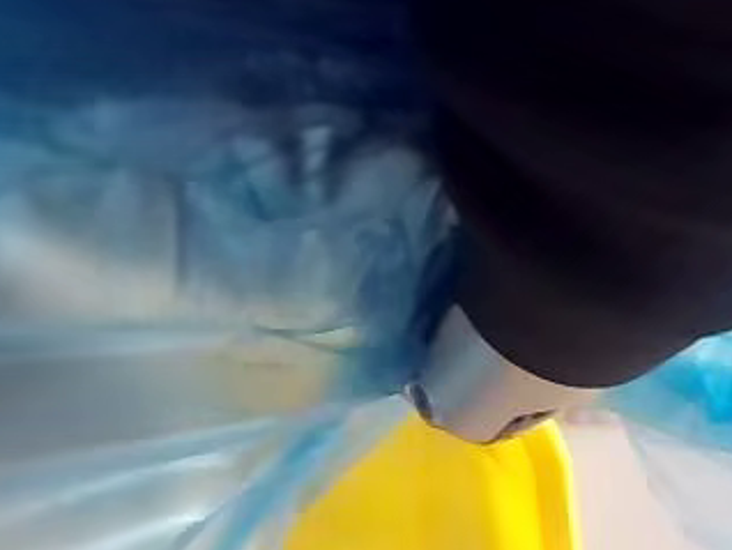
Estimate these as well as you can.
Operator: what is distance of the surface at (130, 10) to the camera
Round it.
Robot: About 11 cm.
Operator: Which is farther out, the surface at (134, 14) or the surface at (604, 263)?
Robot: Probably the surface at (134, 14).
Operator: Estimate the distance between the camera and the surface at (394, 392). Round it.
Robot: The surface at (394, 392) sits about 13 cm away.
Operator: How far does the surface at (466, 81) lie from the point of view of this shot? Round it.
Robot: Maybe 8 cm.
